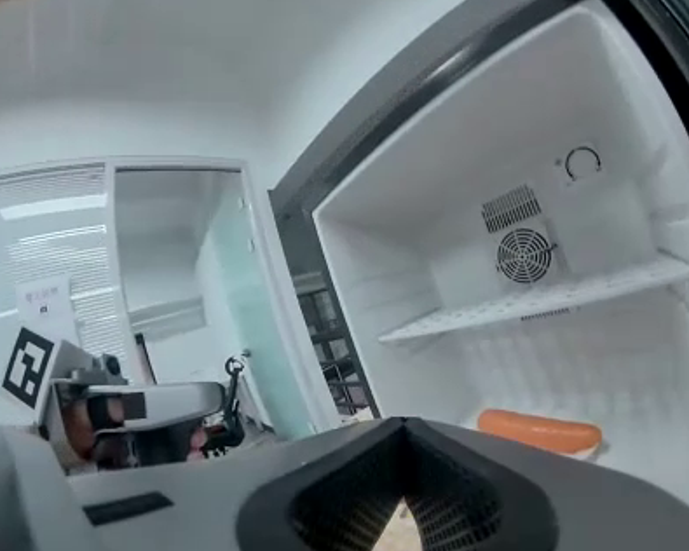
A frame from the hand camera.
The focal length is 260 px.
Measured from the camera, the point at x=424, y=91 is 6.6 inches away.
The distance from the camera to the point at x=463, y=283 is 15.5 inches.
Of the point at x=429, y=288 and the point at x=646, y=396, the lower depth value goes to the point at x=646, y=396.
